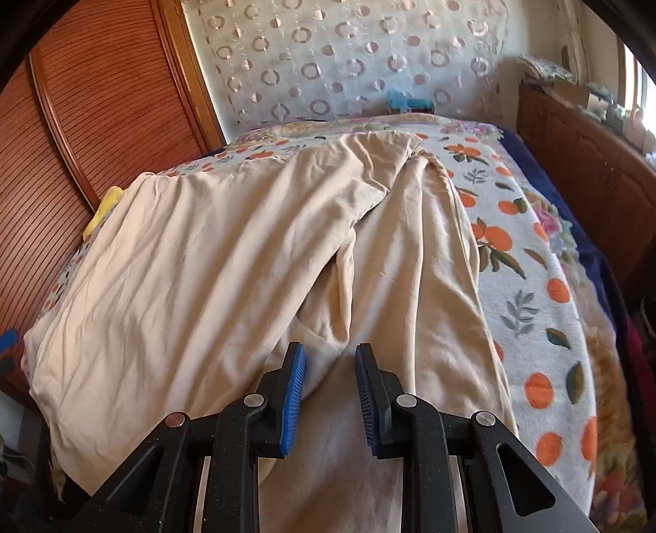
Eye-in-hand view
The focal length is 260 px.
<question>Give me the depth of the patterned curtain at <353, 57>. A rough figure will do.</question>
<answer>The patterned curtain at <353, 57> sits about 148 cm away.</answer>
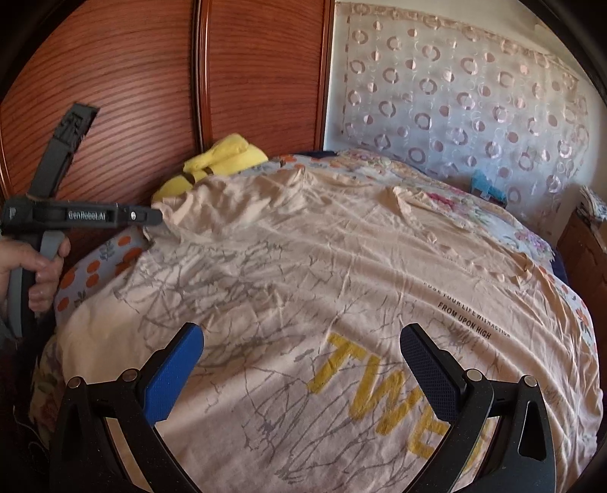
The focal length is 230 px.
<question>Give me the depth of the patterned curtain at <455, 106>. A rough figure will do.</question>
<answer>The patterned curtain at <455, 106> sits about 124 cm away.</answer>
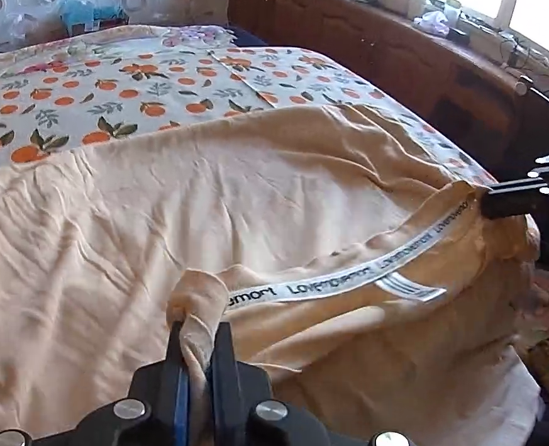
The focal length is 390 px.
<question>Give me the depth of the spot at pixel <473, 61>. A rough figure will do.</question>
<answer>The spot at pixel <473, 61> sits about 124 cm away.</answer>
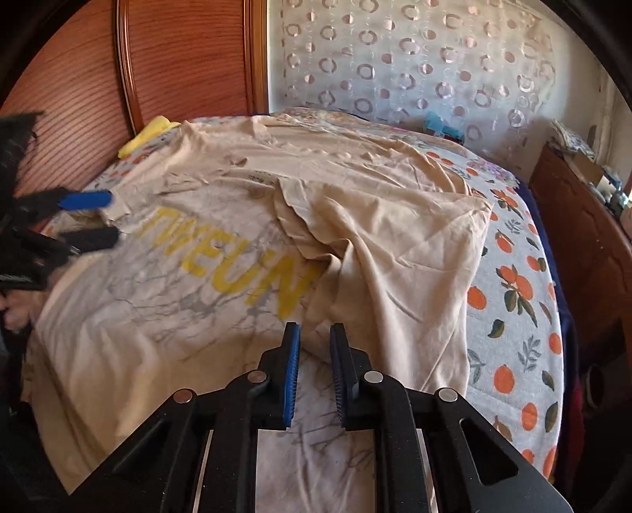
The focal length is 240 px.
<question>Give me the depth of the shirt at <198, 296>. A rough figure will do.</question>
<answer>The shirt at <198, 296> sits about 14 cm away.</answer>
